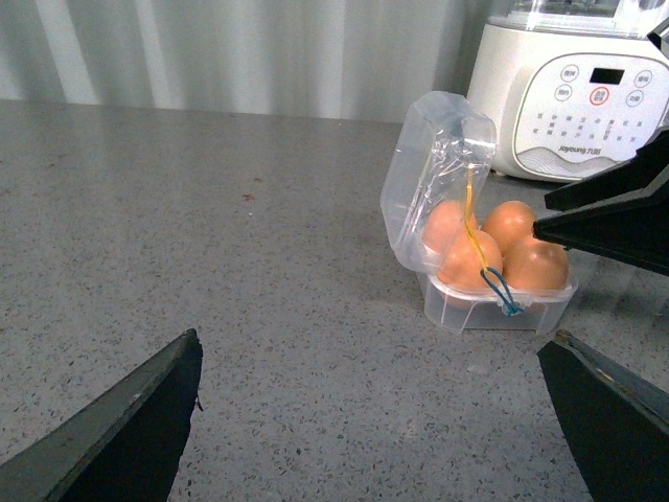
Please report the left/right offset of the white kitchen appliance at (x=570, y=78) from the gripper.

right 23.4 centimeters

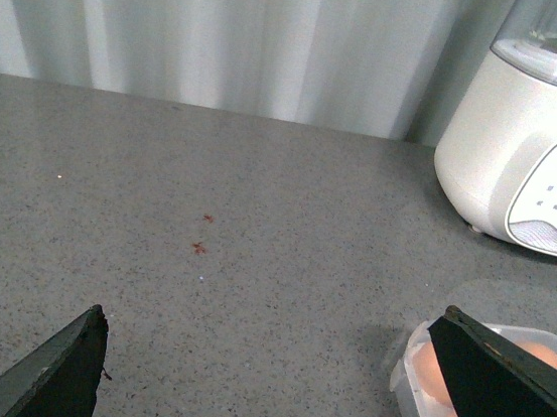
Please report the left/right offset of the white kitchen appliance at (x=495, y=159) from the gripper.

right 25.3 centimeters

